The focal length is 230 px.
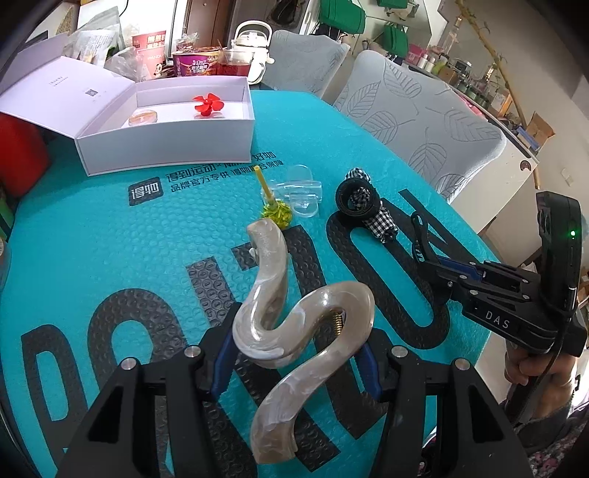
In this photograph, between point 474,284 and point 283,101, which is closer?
point 474,284

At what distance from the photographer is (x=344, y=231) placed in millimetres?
221

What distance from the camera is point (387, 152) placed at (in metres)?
0.35

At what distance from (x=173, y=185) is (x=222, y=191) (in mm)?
55

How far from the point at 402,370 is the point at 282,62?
3.361 ft

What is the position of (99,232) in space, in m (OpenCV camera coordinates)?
(-0.182, -0.015, 0.153)

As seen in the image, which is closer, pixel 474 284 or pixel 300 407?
pixel 300 407

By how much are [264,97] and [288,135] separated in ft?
0.56

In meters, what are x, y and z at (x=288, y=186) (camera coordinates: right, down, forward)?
(-0.005, -0.061, 0.212)

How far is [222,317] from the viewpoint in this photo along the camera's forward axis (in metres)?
0.15

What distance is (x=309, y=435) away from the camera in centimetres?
10.8

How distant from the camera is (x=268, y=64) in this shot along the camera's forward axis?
73.6cm

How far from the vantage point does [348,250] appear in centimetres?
20.9

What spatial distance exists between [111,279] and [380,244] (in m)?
0.25

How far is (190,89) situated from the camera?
309 mm

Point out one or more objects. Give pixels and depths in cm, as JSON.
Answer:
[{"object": "red flower clip", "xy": [209, 104], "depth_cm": 28.1}, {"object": "open white box", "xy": [166, 143], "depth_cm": 20.0}]

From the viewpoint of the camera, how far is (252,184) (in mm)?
231

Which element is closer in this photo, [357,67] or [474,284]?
[474,284]
